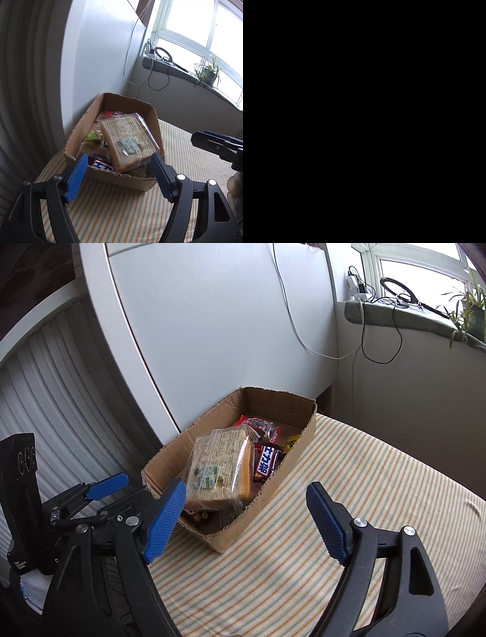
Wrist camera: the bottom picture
As the crow flies, the glossy candy bars near (268, 463) to the striped cloth near (382, 490) is 7 in.
Measured point to point, the surface at (305, 361) and the surface at (231, 362) are 10 in apart.
From the viewpoint of this photo, the striped cloth near (382, 490) is 8 in away.
The glossy candy bars near (268, 463) has a depth from the camera of 10 in.
The distance from the surface at (298, 549) to the surface at (91, 395) is 18 in.
